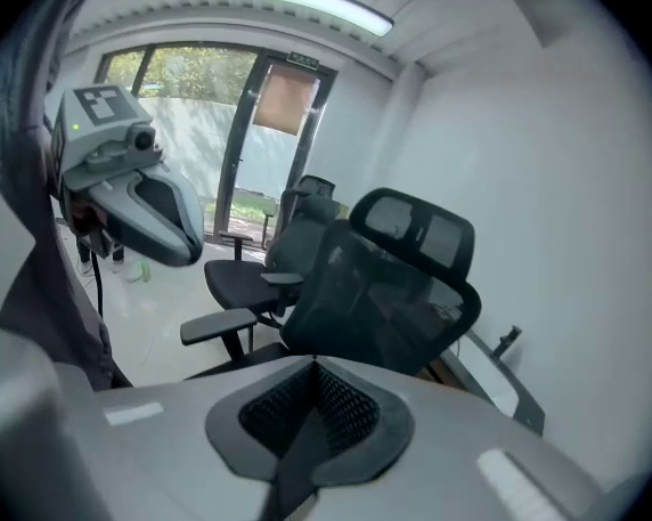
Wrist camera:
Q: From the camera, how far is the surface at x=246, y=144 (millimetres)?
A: 1846 millimetres
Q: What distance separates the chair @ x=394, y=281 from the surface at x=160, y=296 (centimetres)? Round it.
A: 167 centimetres
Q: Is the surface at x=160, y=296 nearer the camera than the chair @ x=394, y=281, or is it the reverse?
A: the chair @ x=394, y=281
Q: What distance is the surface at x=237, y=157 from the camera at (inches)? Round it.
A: 74 inches
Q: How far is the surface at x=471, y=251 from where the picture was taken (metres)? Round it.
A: 0.35 metres
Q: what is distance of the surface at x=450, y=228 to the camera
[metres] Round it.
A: 0.41 metres
